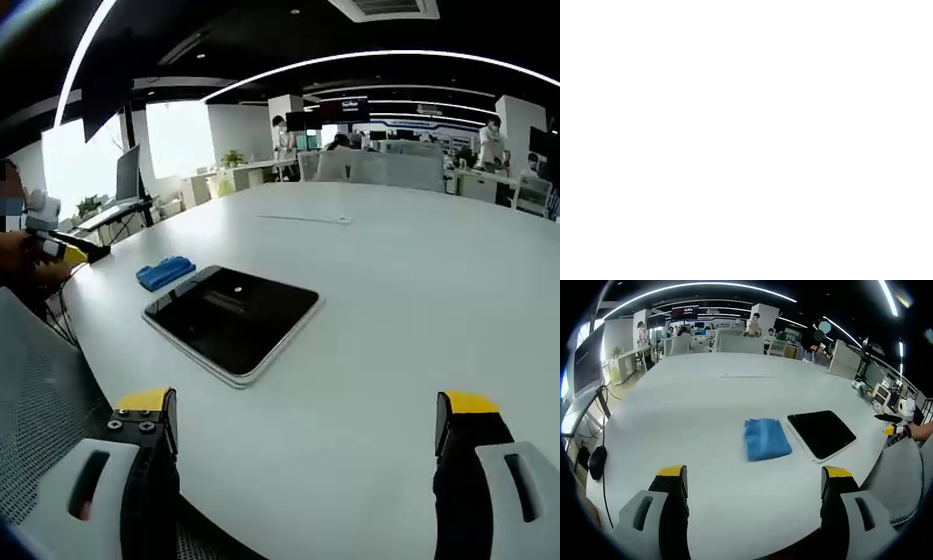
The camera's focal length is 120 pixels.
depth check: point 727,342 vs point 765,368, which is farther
Point 727,342
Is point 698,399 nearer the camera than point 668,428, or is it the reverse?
Point 668,428
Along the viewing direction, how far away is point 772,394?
Roughly 45.1 cm
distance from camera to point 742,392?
Roughly 44.4 cm
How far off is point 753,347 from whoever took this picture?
Roughly 117.0 cm
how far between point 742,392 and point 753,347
Roughly 97.5 cm
